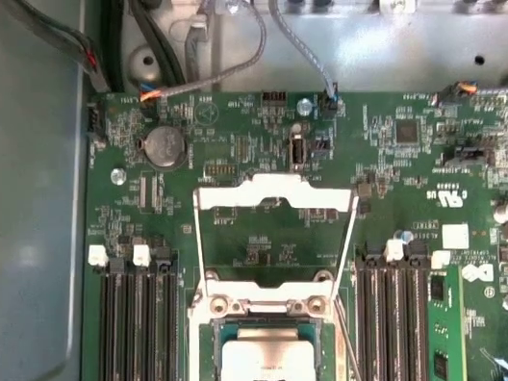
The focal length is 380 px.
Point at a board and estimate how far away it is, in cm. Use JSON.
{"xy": [401, 191], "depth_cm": 19.0}
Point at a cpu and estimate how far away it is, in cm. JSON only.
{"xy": [264, 361], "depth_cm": 17.6}
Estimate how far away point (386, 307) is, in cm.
18.2
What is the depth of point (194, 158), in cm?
19.3
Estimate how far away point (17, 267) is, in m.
0.14
